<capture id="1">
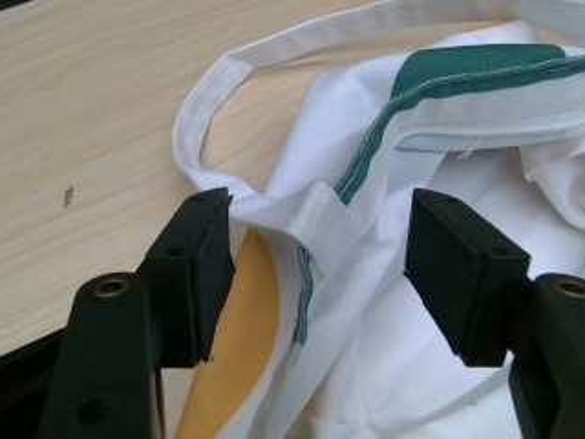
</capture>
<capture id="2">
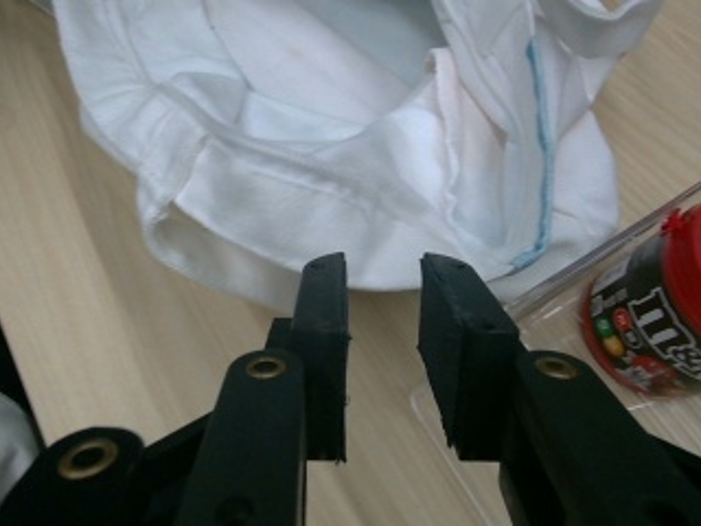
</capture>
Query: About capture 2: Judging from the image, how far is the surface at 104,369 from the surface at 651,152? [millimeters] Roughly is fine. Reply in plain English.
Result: About 310 millimeters, straight-line.
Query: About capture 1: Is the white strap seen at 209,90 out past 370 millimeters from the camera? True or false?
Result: False.
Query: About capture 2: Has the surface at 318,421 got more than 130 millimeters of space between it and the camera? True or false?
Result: False.
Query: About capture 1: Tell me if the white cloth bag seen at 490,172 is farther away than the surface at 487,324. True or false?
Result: True.
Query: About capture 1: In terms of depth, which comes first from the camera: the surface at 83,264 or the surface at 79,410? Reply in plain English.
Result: The surface at 79,410 is closest.
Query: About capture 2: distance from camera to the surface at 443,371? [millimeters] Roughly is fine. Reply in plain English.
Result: The surface at 443,371 sits about 85 millimeters away.
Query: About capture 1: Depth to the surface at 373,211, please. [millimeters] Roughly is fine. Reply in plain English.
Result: The surface at 373,211 sits about 164 millimeters away.
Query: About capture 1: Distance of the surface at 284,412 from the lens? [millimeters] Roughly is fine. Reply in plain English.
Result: I'd estimate 148 millimeters.
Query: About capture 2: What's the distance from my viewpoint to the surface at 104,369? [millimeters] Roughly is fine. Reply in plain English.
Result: 202 millimeters, roughly.
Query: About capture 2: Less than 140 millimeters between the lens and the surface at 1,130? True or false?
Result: False.
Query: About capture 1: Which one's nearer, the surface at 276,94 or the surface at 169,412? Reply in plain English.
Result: the surface at 169,412
